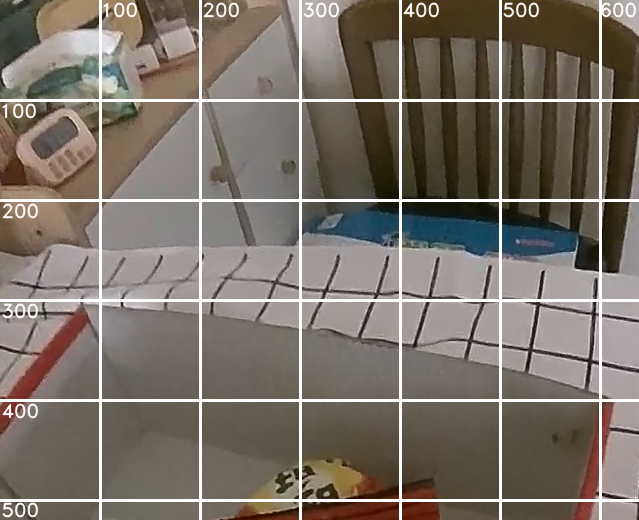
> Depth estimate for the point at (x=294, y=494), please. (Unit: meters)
Maybe 0.291 m.
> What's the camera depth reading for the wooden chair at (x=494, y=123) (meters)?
Around 1.045 m.
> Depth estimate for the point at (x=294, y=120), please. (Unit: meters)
Around 1.084 m.
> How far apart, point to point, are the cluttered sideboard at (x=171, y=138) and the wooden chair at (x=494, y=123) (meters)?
About 0.507 m apart.
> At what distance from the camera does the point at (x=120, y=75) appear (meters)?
The point at (x=120, y=75) sits about 0.742 m away.
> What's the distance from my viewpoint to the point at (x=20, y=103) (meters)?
0.722 m from the camera.
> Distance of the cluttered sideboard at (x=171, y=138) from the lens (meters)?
It's roughly 0.766 m from the lens.
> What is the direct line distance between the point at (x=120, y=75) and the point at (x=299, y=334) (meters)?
~0.525 m
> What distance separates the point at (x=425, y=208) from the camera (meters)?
Roughly 1.144 m.
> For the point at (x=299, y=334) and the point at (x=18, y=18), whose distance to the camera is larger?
The point at (x=18, y=18) is deeper.
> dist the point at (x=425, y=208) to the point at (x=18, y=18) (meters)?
The distance is about 0.670 m.
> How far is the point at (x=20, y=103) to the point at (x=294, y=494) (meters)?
About 0.599 m.
